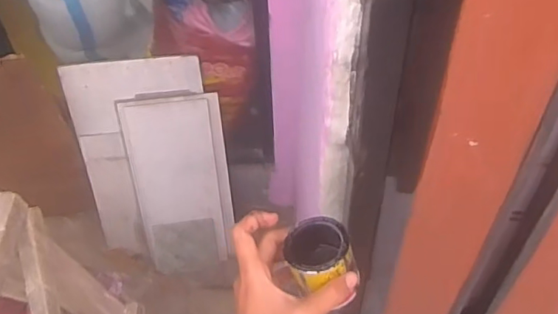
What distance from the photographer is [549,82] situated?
0.46 meters

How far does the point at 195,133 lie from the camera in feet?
5.40

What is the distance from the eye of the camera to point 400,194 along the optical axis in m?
0.57

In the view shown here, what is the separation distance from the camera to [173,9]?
5.069 ft

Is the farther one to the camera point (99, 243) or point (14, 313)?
point (99, 243)

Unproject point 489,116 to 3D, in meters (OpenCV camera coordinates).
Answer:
(0.194, -0.037, 0.492)

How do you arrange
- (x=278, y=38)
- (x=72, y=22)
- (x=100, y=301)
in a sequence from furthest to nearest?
(x=72, y=22) > (x=278, y=38) > (x=100, y=301)

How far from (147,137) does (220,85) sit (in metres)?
0.28

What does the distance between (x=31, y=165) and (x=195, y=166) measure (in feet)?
1.66

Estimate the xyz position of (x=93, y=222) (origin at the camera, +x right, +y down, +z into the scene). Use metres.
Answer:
(-0.641, 0.226, 1.843)

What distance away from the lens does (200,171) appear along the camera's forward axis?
1692 millimetres

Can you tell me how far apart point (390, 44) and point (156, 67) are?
1.25 meters

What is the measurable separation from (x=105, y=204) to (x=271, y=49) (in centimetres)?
79.2

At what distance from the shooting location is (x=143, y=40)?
2.27 meters

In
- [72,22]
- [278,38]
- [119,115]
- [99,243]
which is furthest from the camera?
[72,22]

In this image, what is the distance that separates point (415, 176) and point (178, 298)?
138.6cm

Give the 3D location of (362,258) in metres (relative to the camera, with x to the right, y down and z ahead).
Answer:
(0.101, 0.124, 0.650)

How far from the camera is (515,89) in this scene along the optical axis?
467mm

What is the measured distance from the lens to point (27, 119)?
1551mm

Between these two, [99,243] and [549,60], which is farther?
[99,243]

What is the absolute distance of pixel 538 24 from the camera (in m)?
0.42

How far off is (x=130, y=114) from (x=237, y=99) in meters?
0.35

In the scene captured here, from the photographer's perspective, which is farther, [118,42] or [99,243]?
[118,42]
